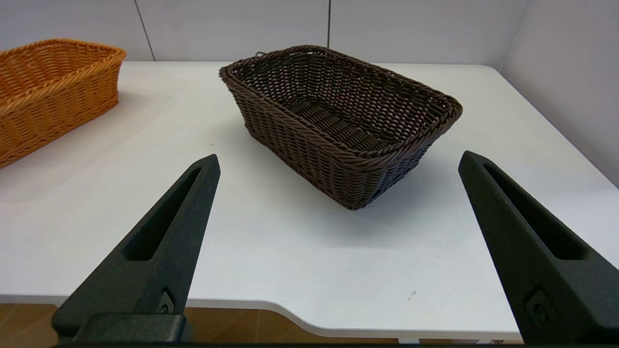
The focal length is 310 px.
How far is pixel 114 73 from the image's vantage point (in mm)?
502

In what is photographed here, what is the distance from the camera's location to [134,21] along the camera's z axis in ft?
2.10

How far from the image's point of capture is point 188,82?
623mm

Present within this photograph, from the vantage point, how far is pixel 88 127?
48.7 centimetres

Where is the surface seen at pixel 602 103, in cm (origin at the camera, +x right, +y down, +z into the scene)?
(41.4, -10.3, 44.0)

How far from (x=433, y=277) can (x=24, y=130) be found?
1.733ft

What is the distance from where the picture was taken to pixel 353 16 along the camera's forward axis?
2.066ft

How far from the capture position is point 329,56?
1.532 feet

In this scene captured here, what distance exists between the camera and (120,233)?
31.7 centimetres

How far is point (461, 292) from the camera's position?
0.26m

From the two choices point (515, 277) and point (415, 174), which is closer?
point (515, 277)

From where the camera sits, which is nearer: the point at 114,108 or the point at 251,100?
the point at 251,100

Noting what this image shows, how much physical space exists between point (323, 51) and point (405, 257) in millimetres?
326

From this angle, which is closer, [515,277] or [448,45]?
[515,277]

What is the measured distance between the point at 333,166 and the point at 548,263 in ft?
0.77

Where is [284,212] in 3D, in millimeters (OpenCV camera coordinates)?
(-28, 39, 341)

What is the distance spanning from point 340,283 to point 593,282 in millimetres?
218

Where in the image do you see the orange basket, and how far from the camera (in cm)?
(53, 92), 41.7 cm
